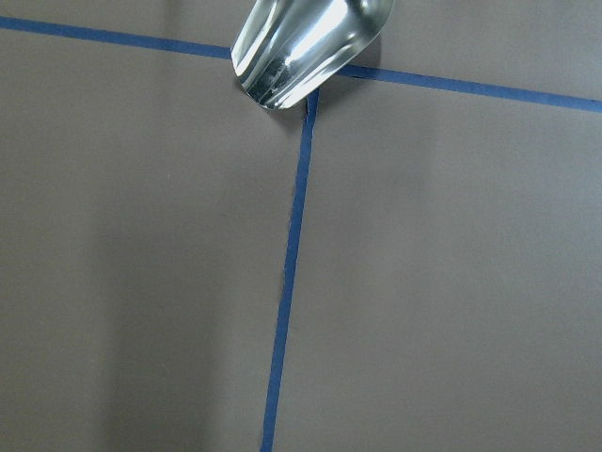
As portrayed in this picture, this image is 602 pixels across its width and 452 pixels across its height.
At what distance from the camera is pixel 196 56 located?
14.71 inches

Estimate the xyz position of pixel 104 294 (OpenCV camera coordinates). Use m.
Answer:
(-0.167, 0.059, 0.369)

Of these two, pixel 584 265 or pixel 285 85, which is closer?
pixel 285 85

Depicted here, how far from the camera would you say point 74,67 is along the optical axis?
37.0 cm

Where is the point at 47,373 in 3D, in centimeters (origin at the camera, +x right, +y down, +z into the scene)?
(-21.5, 12.6, 36.7)

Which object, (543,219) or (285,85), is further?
(543,219)

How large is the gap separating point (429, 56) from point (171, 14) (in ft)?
0.741

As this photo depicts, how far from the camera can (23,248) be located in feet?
1.206

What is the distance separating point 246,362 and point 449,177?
236 mm

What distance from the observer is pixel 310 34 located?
349 millimetres

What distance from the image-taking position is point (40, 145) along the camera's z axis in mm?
369

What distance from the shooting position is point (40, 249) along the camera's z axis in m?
0.368

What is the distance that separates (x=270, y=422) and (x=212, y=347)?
81mm

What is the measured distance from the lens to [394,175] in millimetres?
377

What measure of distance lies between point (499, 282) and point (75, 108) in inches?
15.49

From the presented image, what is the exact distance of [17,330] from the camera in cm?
36.7

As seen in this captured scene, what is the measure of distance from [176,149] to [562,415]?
0.408m

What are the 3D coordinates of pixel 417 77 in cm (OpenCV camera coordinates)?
(10.0, -12.8, 37.9)

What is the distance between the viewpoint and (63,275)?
1.208 feet

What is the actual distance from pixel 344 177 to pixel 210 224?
123 millimetres
